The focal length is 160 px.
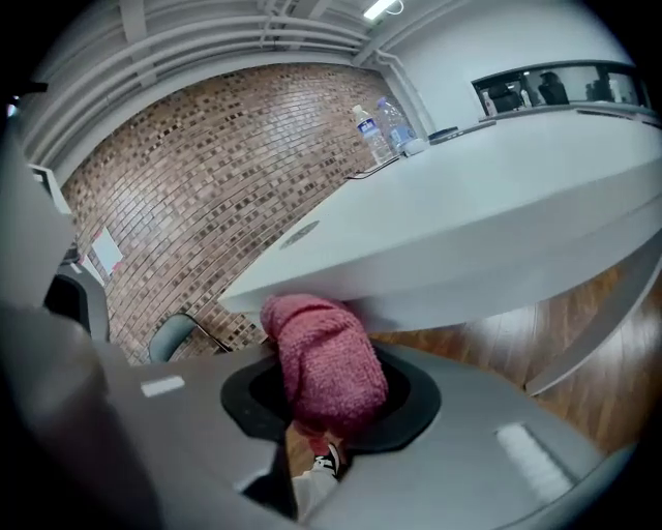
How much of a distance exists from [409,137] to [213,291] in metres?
1.428

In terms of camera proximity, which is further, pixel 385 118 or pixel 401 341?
pixel 401 341

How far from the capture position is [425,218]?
0.073 meters

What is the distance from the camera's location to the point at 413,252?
6.8 cm

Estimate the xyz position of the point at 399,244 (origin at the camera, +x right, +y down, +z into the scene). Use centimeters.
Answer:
(3.0, -0.8, 6.9)

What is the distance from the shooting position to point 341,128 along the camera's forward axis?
1.509 meters

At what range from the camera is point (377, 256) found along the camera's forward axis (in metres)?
0.076

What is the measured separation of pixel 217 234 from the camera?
98.8cm

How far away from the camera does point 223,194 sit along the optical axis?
0.983 meters

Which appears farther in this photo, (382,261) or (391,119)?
(391,119)

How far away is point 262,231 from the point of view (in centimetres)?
117.5

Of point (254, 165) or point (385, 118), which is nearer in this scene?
point (385, 118)

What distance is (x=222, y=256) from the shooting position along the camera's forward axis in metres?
1.019

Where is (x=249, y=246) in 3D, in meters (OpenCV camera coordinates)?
(-0.666, -0.113, 1.129)

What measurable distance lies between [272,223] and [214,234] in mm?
457

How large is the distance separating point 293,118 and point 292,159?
0.487m

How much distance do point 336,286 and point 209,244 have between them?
1266 mm
